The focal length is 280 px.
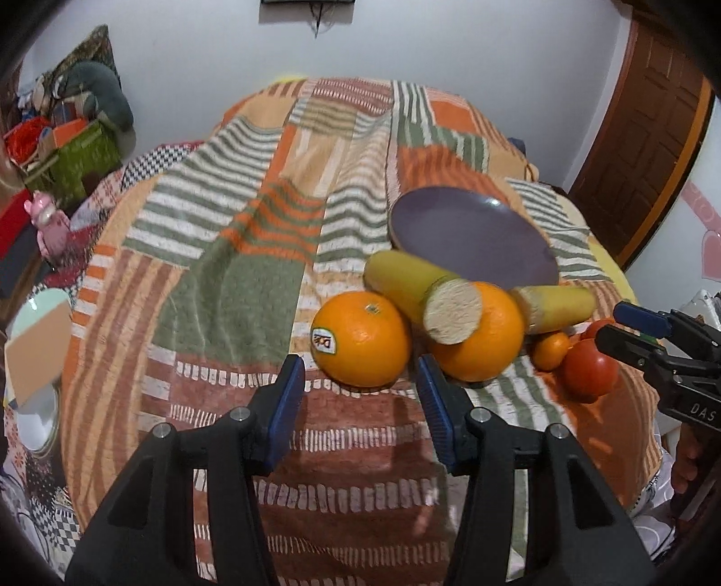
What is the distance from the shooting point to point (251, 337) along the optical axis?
0.562 feet

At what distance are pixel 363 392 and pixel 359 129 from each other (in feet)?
1.481

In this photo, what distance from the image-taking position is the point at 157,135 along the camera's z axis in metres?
0.969

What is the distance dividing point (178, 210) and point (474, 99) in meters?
1.585

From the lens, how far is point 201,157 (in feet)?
0.892

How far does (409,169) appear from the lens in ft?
1.141

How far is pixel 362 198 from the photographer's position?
0.939 ft

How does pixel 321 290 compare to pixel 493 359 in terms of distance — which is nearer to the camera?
pixel 493 359

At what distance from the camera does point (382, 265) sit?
19.6 cm

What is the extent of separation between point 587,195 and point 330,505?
7.885 ft

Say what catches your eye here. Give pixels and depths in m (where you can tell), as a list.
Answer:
- pink toy [47,226]
- tomato [588,368]: 0.145 m
- patchwork bedspread [253,289]: 0.197 m
- wooden door [640,135]
- purple plate [473,235]: 0.286 m

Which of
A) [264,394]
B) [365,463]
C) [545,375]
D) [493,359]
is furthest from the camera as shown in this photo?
[545,375]

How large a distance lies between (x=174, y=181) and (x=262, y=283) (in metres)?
0.180

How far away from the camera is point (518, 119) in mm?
1278

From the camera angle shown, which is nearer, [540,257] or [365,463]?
[365,463]

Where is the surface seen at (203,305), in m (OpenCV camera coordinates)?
(-0.113, 0.011, 0.173)

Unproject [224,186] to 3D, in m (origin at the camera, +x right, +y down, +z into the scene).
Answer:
(-0.160, -0.121, 0.277)

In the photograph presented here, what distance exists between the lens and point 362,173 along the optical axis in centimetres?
31.0
